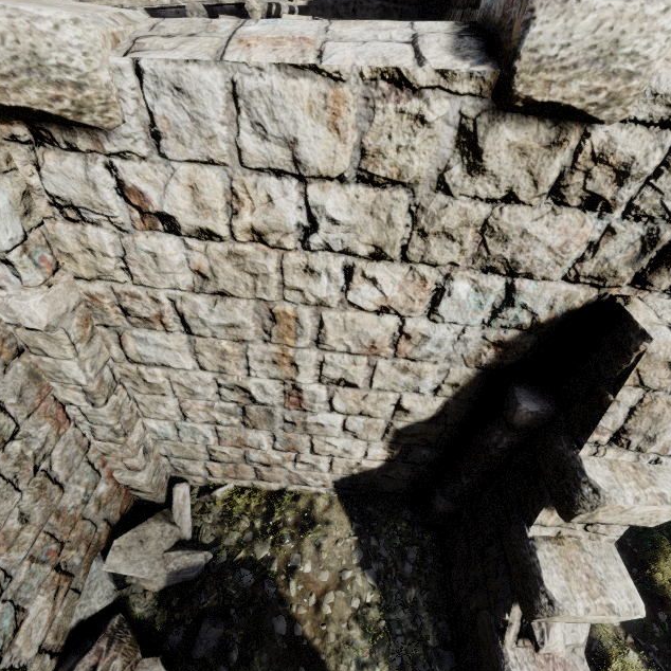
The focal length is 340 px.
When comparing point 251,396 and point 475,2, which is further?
point 475,2

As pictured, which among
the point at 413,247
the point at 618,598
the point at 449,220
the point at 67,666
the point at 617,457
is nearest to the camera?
the point at 449,220

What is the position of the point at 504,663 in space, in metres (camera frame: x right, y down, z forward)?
(1.54, 2.99, 3.10)

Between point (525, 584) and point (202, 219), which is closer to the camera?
point (202, 219)

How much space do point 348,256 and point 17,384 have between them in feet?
8.81

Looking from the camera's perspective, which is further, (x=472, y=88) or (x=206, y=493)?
(x=206, y=493)

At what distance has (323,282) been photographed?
2.45 m

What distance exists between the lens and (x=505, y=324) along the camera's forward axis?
264 cm

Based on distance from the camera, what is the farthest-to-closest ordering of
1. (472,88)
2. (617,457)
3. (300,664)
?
(300,664), (617,457), (472,88)

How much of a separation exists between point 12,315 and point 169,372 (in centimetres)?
122

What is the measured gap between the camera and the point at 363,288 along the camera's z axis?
2.47 metres

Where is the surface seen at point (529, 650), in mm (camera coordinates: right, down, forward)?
(1806, 2929, 3157)

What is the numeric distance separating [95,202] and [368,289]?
1854mm

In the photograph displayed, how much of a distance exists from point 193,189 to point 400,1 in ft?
31.6

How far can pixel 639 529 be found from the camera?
4851 millimetres

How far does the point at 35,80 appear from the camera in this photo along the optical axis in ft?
5.38

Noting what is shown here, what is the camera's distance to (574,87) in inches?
60.8

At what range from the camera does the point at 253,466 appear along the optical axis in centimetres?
456

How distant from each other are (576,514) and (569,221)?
82.3 inches

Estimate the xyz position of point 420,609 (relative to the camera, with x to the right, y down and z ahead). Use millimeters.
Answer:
(1074, 3452, 4277)

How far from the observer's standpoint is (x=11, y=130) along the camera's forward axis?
1.87 metres

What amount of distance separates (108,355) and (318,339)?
77.3 inches

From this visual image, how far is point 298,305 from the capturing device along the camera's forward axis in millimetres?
2610
